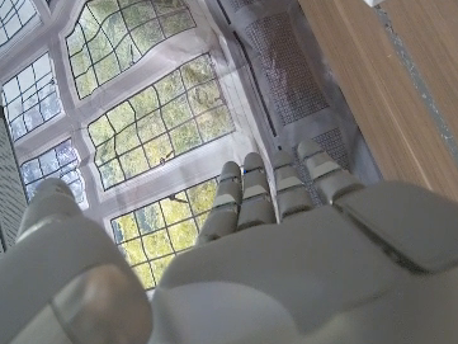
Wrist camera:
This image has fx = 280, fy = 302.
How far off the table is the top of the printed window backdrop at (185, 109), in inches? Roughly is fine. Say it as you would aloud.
Twenty-one inches.
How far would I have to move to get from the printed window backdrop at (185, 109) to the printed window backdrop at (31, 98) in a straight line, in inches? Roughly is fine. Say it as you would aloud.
Nineteen inches.
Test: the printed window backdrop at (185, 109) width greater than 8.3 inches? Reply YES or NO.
NO.
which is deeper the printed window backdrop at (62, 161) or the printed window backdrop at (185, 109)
The printed window backdrop at (62, 161).
